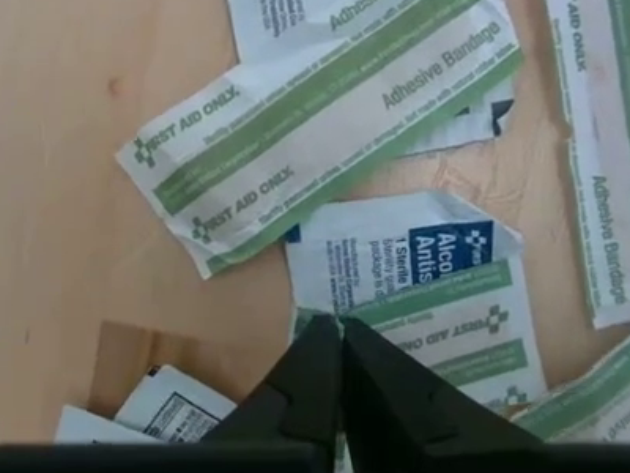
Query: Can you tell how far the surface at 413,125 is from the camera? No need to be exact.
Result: about 114 mm
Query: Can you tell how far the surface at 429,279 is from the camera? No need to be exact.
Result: about 116 mm
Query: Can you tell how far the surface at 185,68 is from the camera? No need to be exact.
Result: about 111 mm
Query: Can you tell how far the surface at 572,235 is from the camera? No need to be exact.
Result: about 118 mm
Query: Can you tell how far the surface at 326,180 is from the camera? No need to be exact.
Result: about 114 mm
